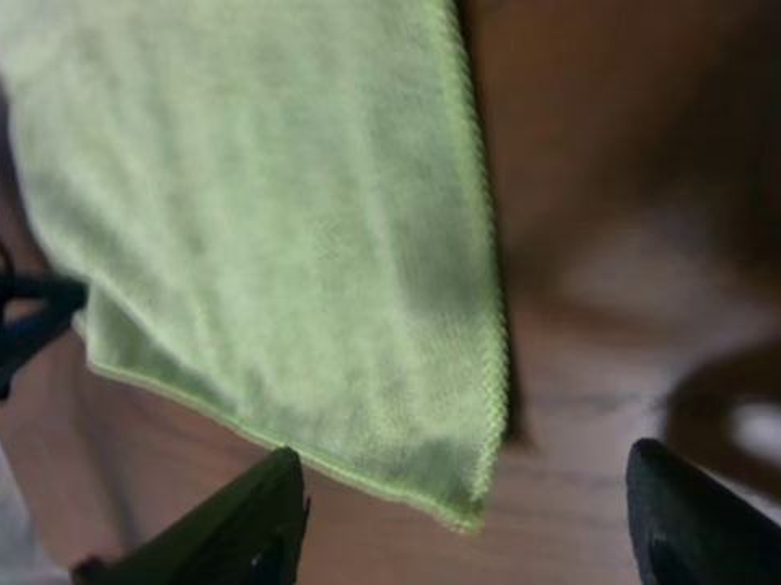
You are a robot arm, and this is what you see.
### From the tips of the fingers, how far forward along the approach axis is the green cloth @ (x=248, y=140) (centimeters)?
9.1

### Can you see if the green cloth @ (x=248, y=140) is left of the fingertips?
Yes.

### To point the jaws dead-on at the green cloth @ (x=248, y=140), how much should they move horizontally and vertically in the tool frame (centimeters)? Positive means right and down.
-6.3, -4.6

